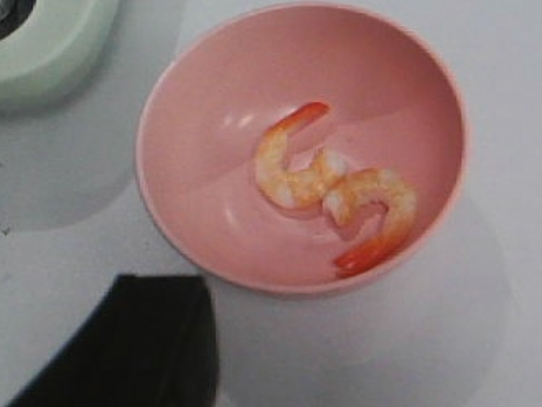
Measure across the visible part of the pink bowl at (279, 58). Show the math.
True size ≈ 13.3 cm
Edge pixels: (140, 118), (461, 177)
Size in the image = √((461 − 140)² + (177 − 118)²) = 326 px
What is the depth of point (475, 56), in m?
0.425
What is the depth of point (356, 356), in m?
0.346
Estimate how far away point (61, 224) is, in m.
0.374
